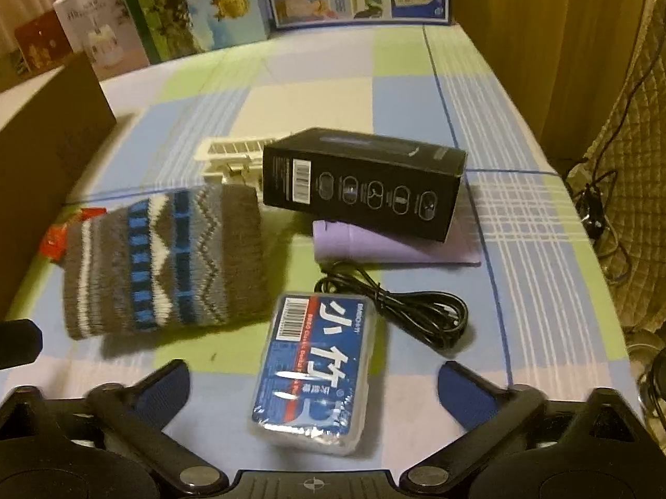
Not the pixel distance, the real one: how far is the blue plastic-wrapped pack at (320, 327) from the purple tube at (393, 249), in centimetres? Return JSON.
=> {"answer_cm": 7.6}
Which is further off, the white clip at (231, 158) or the black carton at (361, 184)? Return JSON.
=> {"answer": "white clip"}
2.5 cm wide hole, the blue plastic-wrapped pack at (320, 327) pass or not
Return JSON.
=> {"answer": false}
Need the closer of the blue plastic-wrapped pack at (320, 327) and the purple tube at (393, 249) to the camera. Return JSON.
=> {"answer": "blue plastic-wrapped pack"}
